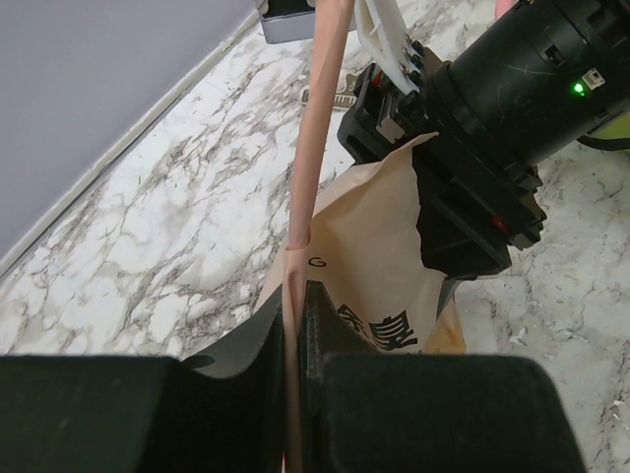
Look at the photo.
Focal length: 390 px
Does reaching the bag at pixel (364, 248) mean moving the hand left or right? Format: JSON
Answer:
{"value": "right"}
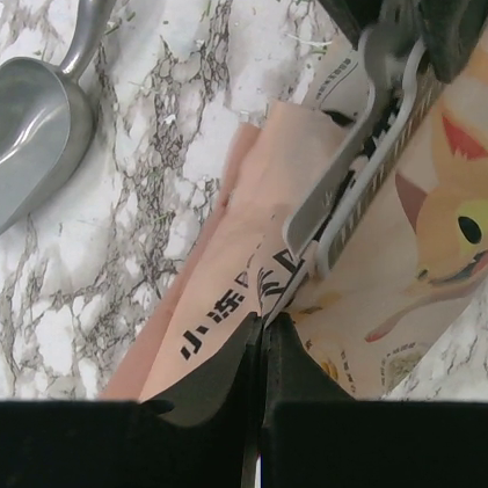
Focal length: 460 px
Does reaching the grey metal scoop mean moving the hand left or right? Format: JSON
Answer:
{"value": "left"}
